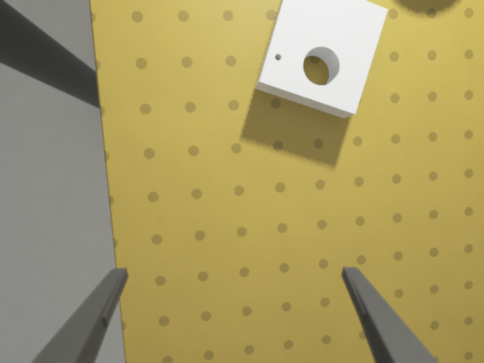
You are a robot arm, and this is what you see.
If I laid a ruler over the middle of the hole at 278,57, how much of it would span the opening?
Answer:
0.6 cm
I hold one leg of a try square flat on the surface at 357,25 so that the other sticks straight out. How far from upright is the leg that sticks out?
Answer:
0 degrees
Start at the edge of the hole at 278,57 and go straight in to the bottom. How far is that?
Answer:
1.1 cm
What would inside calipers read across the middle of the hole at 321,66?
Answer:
3.5 cm
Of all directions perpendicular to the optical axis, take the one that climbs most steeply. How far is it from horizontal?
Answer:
8 degrees
